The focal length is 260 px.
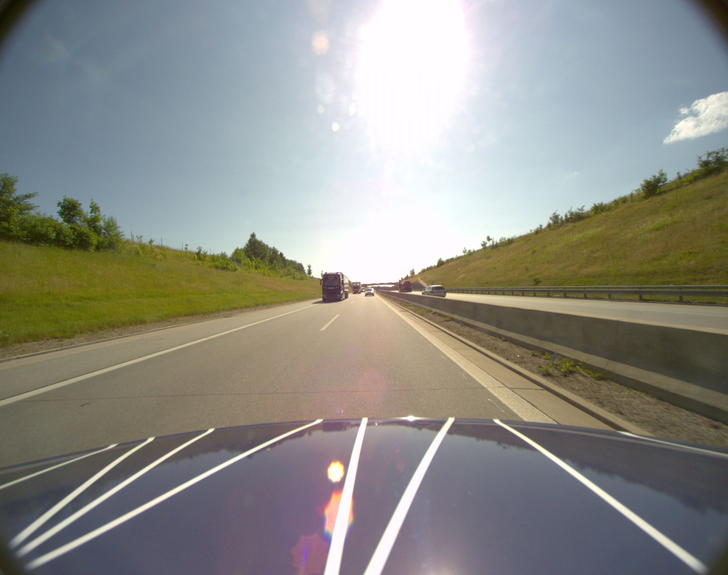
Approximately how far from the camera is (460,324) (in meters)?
9.75

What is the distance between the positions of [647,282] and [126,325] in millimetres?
31730

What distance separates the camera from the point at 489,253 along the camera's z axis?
3091 inches

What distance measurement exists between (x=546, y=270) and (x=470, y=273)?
2901 centimetres

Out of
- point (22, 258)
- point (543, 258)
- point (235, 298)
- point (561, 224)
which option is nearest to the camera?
point (22, 258)

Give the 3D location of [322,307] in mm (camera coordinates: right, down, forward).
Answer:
(-3938, 1555, 23305)

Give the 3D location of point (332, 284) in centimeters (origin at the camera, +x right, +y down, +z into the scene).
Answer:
(-416, -71, 3235)

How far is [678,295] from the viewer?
13637 mm

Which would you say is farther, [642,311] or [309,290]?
[309,290]

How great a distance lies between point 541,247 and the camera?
45890mm

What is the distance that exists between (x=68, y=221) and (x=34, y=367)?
21854mm

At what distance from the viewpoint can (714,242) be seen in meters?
17.8

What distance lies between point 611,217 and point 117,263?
62979 millimetres

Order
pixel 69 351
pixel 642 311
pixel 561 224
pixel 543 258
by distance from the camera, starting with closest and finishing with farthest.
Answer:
pixel 69 351 < pixel 642 311 < pixel 543 258 < pixel 561 224

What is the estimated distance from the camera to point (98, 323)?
10.8 m

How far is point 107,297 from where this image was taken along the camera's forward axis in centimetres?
1355

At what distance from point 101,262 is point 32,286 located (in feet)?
23.6

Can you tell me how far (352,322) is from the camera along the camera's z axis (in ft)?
40.9

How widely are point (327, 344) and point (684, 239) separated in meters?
30.4

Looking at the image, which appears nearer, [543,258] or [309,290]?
[543,258]

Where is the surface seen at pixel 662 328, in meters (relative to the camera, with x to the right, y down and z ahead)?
(9.04, 1.15, 7.76)

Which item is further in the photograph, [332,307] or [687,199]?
[687,199]

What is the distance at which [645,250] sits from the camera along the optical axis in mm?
22340
